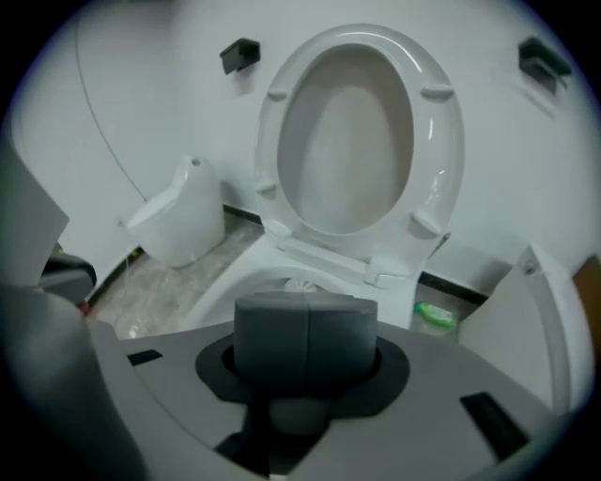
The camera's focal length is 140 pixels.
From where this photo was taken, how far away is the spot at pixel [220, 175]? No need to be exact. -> approx. 0.96 m
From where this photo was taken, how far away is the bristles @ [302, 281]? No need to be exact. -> approx. 0.31 m
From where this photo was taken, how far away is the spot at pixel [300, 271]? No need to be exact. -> approx. 0.30 m
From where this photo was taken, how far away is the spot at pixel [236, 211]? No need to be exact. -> approx. 1.13 m
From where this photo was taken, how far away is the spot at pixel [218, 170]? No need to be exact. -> approx. 0.94 m
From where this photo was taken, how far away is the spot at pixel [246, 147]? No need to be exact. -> approx. 0.70 m
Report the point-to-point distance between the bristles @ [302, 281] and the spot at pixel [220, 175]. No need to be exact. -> approx. 1.10 m
